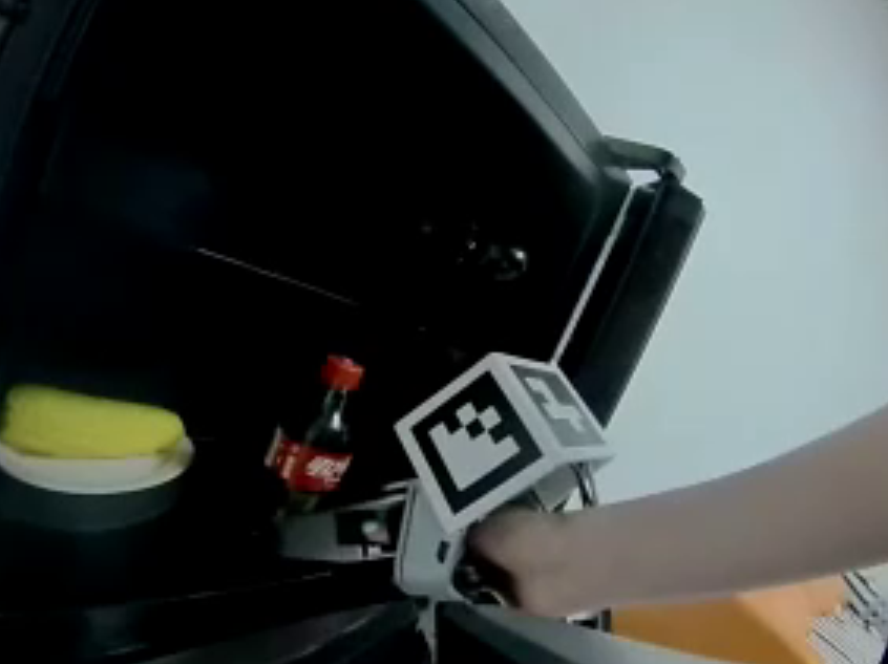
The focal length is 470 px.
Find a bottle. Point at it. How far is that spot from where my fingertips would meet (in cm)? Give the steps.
Where the fingertips would meet: pixel (463, 583), depth ~ 11.0 cm
Bottle: pixel (313, 457), depth ~ 33.2 cm
Ahead = object depth - fingertip depth = 33.2 - 11.0 = 22.2 cm
Right of the fingertips ~ -9.3 cm
Down from the fingertips ~ 1.3 cm
Total distance = sqrt(ahead**2 + right**2 + down**2) = sqrt(22.2**2 + (-9.3)**2 + 1.3**2) = 24.1 cm
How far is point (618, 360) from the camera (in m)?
0.34
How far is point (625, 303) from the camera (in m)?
0.33
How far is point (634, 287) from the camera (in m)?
0.33
